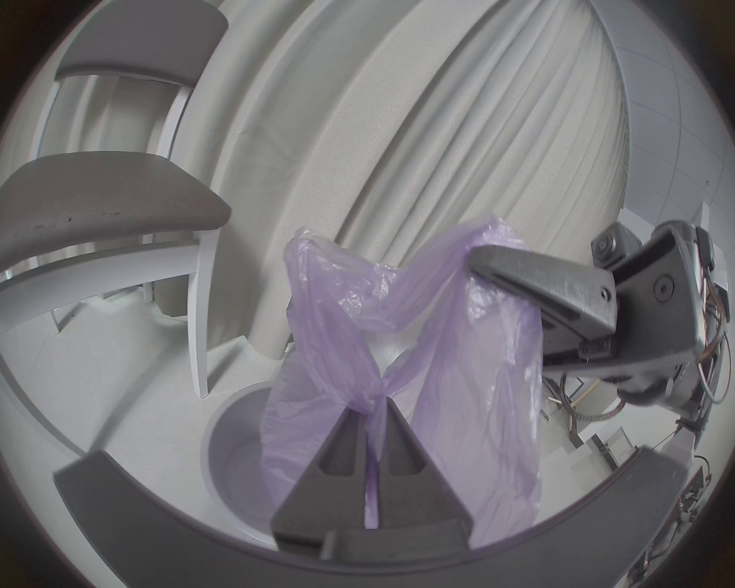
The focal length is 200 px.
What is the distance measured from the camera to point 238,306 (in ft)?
1.51

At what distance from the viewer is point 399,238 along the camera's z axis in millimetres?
437

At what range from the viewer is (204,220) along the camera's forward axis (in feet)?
0.55

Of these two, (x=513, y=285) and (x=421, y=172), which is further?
(x=421, y=172)

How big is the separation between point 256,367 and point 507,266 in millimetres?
624

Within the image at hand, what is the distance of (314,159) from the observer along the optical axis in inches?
13.54

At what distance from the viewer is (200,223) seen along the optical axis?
0.17m

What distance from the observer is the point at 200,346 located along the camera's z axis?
11.22 inches

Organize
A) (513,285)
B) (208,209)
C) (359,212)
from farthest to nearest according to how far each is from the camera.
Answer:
(359,212) → (208,209) → (513,285)

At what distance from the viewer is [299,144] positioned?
1.016 feet

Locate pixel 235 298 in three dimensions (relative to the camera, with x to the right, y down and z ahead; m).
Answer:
(-0.322, 0.010, 0.438)

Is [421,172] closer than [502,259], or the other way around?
[502,259]

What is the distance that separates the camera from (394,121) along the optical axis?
0.29m

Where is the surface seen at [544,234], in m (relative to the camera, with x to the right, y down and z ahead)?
(0.806, -0.273, 0.688)

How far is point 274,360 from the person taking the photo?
566 millimetres

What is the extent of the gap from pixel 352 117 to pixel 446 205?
27.3 cm

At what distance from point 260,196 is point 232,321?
0.34m

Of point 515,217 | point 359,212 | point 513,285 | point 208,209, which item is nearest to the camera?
point 513,285

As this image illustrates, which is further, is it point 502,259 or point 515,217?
point 515,217

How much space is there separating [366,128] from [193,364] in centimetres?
56.1

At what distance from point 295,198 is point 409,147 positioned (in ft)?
0.90

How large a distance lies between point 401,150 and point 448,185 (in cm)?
13.1

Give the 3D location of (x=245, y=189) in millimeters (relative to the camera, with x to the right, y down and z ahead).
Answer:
(-212, -185, 292)
